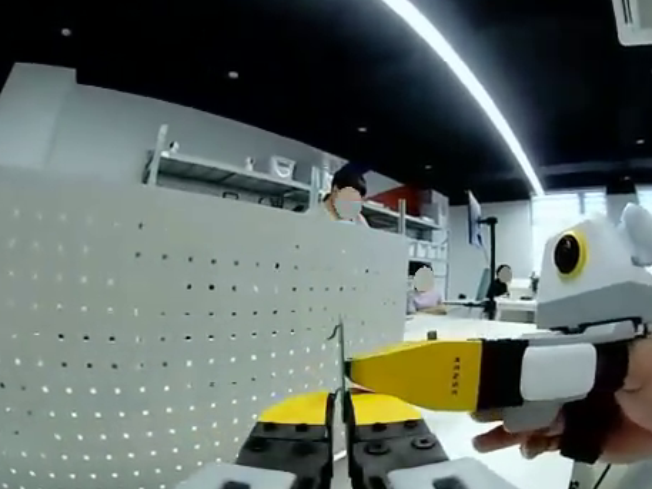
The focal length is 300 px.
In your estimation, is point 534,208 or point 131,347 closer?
point 131,347

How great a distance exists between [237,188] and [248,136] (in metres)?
0.644

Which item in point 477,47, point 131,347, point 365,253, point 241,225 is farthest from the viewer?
point 477,47

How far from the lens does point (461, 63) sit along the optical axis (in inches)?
71.46

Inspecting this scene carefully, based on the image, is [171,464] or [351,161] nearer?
[171,464]

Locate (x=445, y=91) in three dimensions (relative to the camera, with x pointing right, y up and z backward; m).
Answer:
(1.175, 1.519, -2.551)

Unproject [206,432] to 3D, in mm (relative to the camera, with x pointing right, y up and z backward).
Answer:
(-132, -203, -263)

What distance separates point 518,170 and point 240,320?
5.175 meters

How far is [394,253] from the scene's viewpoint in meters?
0.491

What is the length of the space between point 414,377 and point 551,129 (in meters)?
4.190

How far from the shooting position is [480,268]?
192.62 inches

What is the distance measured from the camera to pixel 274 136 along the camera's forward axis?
3281mm

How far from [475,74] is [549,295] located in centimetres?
254.4

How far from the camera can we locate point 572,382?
7.5 centimetres

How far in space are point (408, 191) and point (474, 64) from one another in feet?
9.973

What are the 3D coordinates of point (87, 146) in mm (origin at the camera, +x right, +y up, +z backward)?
(-2079, 863, -1917)

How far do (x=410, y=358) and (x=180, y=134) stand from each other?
3.038 meters

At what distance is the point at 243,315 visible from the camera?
30.6 cm

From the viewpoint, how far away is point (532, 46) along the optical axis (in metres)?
1.677

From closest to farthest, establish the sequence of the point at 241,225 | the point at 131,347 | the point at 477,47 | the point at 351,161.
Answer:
the point at 131,347 → the point at 241,225 → the point at 477,47 → the point at 351,161

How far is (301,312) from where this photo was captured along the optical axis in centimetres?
35.8

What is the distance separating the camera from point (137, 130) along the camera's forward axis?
224.3 cm

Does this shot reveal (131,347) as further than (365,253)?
No
